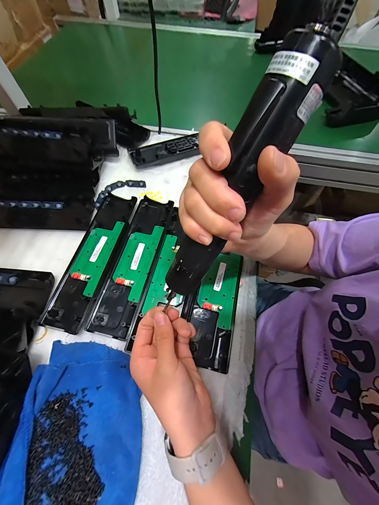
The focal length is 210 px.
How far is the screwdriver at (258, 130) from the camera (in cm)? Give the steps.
Edge pixels: (322, 23), (164, 311)
True size across the view ~ 24.9 cm
Size in the image = sqrt((322 - 164)**2 + (311 - 23)**2) = 328 px
Depth = focal length * true size / size in the image = 210 * 24.9 / 328 = 15.9 cm
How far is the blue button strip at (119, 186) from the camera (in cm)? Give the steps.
Edge pixels: (94, 204), (144, 181)
True size across the view ~ 11.1 cm
Size in the image = sqrt((144 - 94)**2 + (204 - 181)**2) = 55 px
Depth = focal length * true size / size in the image = 210 * 11.1 / 55 = 42.4 cm
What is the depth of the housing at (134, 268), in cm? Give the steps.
Edge pixels: (156, 201), (105, 334)
True size across the view ~ 23.3 cm
Size in the image = sqrt((156 - 105)**2 + (334 - 201)**2) = 142 px
Depth = focal length * true size / size in the image = 210 * 23.3 / 142 = 34.5 cm
